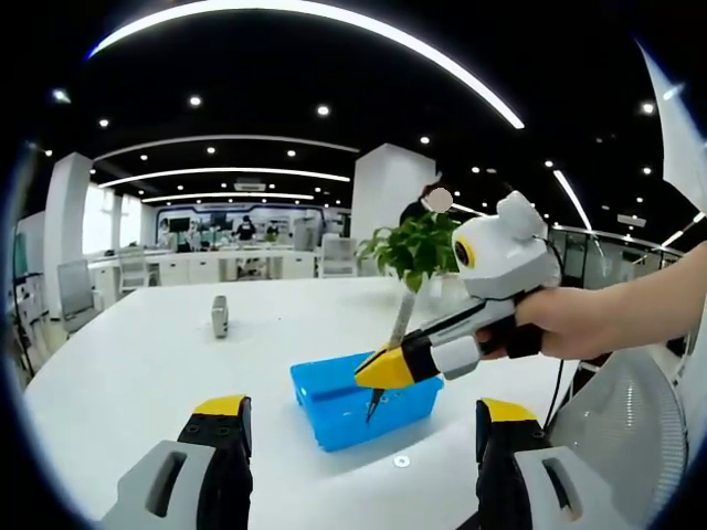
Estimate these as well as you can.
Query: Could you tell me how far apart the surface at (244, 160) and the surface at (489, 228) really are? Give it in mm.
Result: 5118 mm
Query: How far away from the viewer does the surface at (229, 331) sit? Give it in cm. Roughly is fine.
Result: 47 cm
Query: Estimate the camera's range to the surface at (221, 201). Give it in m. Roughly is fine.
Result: 4.37 m
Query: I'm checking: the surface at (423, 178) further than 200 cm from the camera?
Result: yes
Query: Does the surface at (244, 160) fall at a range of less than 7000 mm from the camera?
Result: yes
